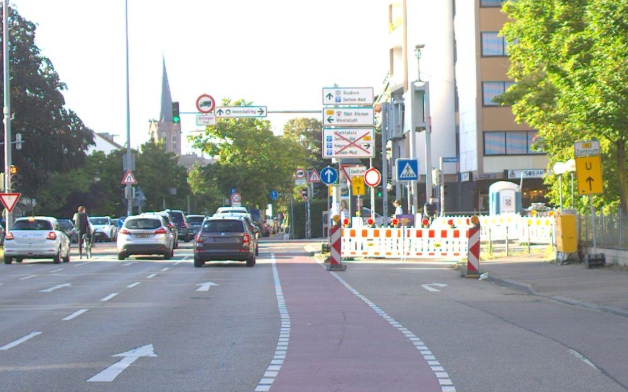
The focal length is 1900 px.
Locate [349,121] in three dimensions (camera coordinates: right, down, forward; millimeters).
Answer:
(1316, -2772, 70709)

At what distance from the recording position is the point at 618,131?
49.6m

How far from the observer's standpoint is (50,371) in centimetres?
1795

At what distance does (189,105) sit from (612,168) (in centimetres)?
2890

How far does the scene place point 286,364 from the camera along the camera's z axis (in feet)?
60.7

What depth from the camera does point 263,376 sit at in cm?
1720

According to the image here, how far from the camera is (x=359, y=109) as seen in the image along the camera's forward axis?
70.8 m

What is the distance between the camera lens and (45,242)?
195ft

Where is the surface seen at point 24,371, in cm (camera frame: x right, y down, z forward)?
(-273, 165, 1792)

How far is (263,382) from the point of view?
16586mm

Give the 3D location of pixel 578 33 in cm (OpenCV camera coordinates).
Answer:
(571, -349, 4081)

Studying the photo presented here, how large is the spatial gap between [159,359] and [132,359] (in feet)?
0.96

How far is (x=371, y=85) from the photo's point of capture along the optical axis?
70.8 meters

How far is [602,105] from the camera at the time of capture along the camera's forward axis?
4084 centimetres
